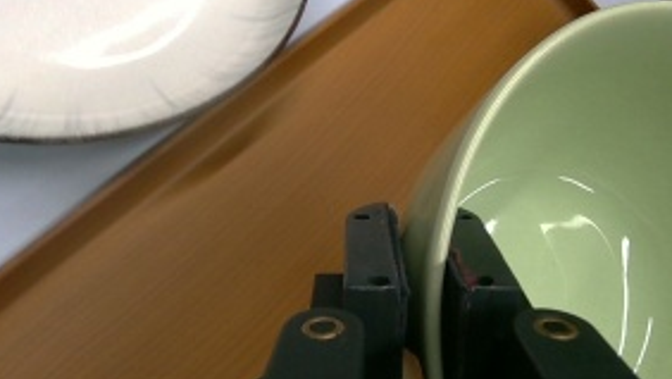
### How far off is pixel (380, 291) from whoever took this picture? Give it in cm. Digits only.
7.9

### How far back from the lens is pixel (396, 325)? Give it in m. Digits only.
0.080

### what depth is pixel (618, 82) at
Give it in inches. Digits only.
6.2

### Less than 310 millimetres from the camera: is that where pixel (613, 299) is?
yes

